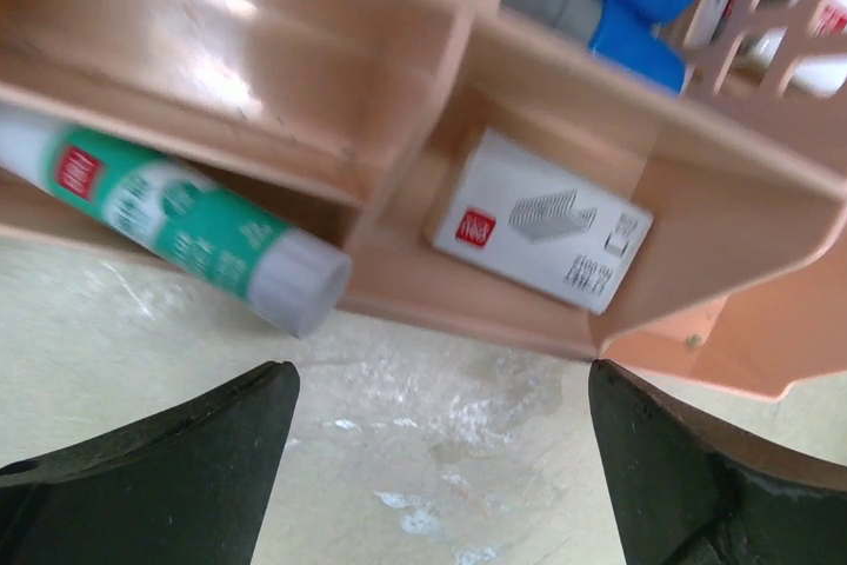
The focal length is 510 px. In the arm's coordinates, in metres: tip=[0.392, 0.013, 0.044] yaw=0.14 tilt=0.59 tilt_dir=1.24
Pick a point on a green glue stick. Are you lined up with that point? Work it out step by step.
Green glue stick: pixel (120, 181)
Going straight down, the gripper lands at: (418, 329)
Error right in the picture ≈ -0.066 m
Error up in the picture ≈ 0.059 m
Picture right, in the arm's axes = (cos(yaw), sin(yaw)) = (cos(0.14), sin(0.14)) = (0.990, 0.140)
Picture up, in the arm's axes = (-sin(yaw), cos(yaw)) = (-0.140, 0.990)
Move = error right × picture right + error up × picture up = -0.066 × (0.990, 0.140) + 0.059 × (-0.140, 0.990) = (-0.074, 0.049) m
Goal = tip + move = (0.392, 0.013) + (-0.074, 0.049) = (0.318, 0.062) m
Distance to move = √((-0.074)² + 0.049²) = 0.089 m
Lined up (within 0.02 m)? 0.089 ≥ 0.02, so no
